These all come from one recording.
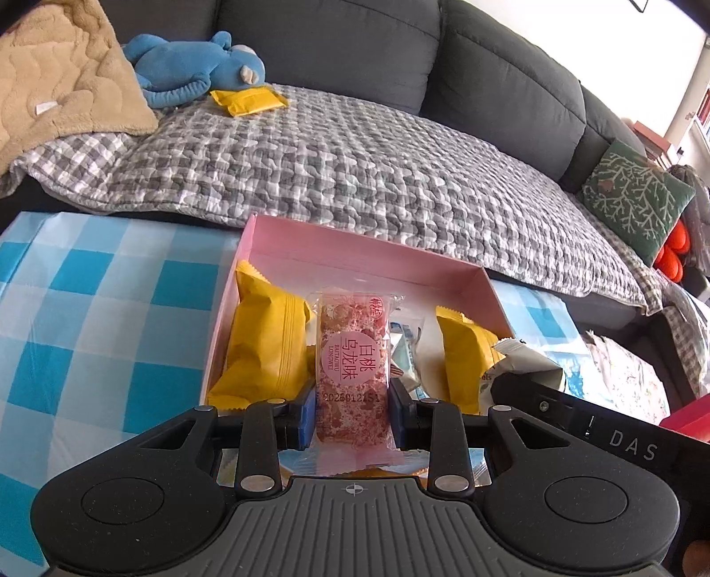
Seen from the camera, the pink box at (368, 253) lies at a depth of 32.6 cm.
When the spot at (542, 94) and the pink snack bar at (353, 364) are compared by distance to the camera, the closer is the pink snack bar at (353, 364).
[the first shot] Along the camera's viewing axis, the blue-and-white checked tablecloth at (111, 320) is 21.6 cm out.
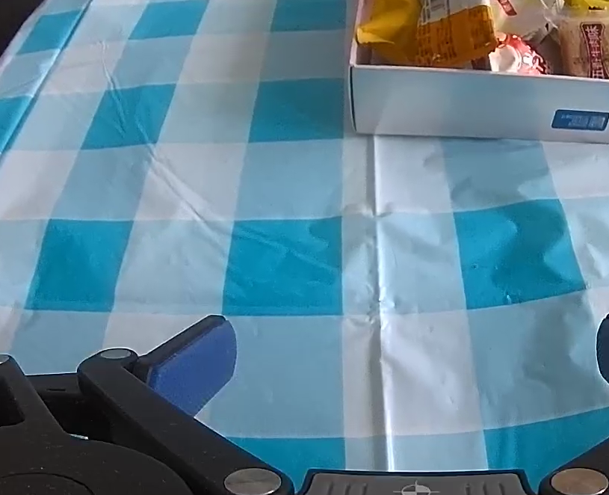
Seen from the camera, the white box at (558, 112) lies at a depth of 26.7 cm.
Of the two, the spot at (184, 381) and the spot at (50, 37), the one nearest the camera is the spot at (184, 381).
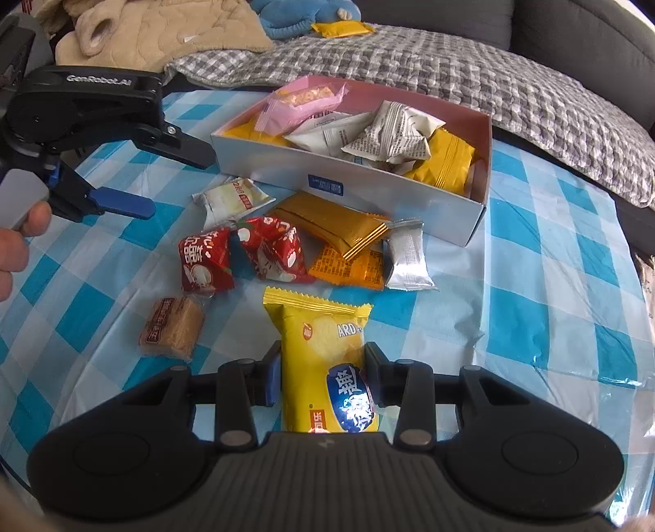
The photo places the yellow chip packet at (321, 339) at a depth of 12.5 cm.
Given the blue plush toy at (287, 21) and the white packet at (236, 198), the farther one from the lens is the blue plush toy.
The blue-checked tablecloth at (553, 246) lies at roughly 22.9 cm from the camera.
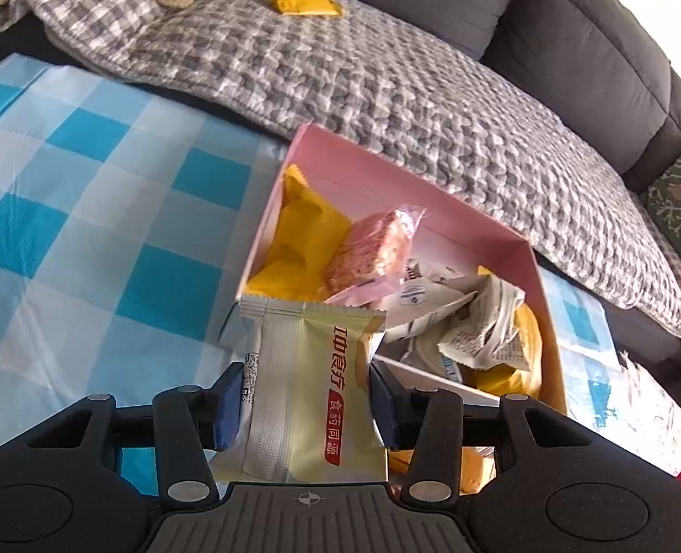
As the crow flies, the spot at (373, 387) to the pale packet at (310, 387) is 2.1 cm.
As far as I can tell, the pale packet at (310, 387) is 13.6 cm from the camera.
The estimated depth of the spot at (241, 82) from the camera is 34.5 cm.
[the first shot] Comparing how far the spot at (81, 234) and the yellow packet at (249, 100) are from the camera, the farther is the yellow packet at (249, 100).
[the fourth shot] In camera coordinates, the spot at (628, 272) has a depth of 53.4 cm.
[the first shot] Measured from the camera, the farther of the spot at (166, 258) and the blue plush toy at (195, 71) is the blue plush toy at (195, 71).
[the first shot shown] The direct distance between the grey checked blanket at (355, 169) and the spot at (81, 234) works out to 32.5 cm.
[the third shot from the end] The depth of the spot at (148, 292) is 26.4 cm.
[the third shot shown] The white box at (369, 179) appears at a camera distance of 22.1 cm.
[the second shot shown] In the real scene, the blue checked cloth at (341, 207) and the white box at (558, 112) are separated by 12.6 cm, point to point.
